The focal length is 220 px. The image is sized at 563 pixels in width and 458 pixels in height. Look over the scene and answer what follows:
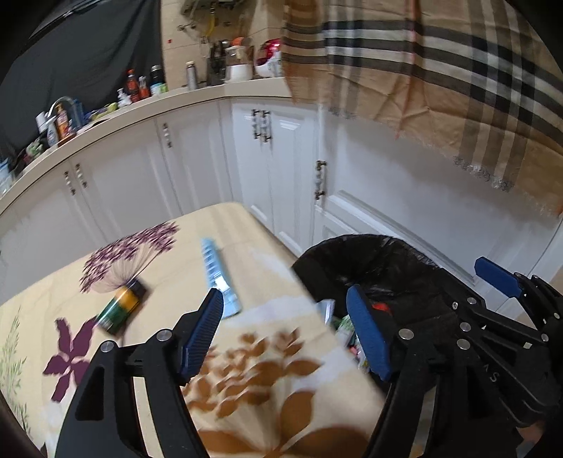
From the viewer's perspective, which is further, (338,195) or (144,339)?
(338,195)

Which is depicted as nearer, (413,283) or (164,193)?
(413,283)

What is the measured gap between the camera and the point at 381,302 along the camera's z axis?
352mm

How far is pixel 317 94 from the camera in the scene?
1.317ft

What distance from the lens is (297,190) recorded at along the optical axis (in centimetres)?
72.0

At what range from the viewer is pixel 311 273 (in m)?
0.324

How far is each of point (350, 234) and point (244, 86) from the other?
67.7 centimetres

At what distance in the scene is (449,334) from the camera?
210 mm

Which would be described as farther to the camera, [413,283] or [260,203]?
[260,203]

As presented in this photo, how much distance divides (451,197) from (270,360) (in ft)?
1.265

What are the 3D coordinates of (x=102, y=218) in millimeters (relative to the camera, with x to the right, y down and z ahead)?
(-862, -86, 747)

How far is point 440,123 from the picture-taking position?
0.220 m

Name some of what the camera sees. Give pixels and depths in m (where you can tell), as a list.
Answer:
- light blue tube (218, 278): 0.189 m
- green-and-yellow can (121, 310): 0.155 m
- floral tablecloth (267, 391): 0.124 m
- bin (387, 247): 0.344 m
- counter (148, 106): 0.626 m
- plaid cloth (440, 78)

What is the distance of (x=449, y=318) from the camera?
0.747ft

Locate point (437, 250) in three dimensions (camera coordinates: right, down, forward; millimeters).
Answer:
(318, 29, 368)

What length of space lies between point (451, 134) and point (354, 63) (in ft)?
0.680

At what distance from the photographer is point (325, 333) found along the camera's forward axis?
157 millimetres

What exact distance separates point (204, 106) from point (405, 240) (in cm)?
93.2
